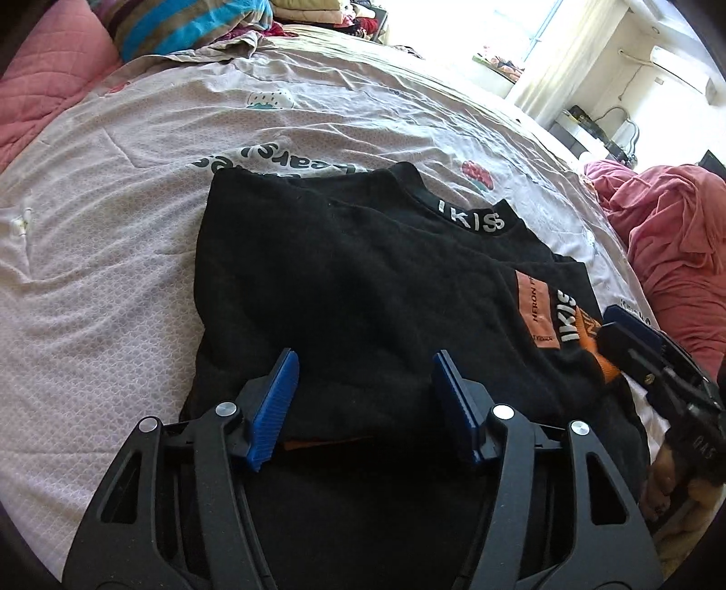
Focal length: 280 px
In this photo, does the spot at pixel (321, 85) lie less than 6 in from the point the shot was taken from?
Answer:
No
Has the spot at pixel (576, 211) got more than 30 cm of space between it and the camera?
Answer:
Yes
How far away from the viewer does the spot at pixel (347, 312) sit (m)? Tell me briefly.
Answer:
The spot at pixel (347, 312) lies at roughly 0.124 m from the camera.
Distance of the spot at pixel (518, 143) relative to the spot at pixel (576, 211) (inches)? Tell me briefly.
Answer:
The distance from the spot at pixel (576, 211) to the spot at pixel (518, 143) is 8.8 in.
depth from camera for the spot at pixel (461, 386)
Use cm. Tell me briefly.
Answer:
In camera coordinates, the spot at pixel (461, 386) has a depth of 8.8 cm.
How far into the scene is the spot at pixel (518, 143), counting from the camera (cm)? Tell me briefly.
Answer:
The spot at pixel (518, 143) appears at a camera distance of 54.7 cm.
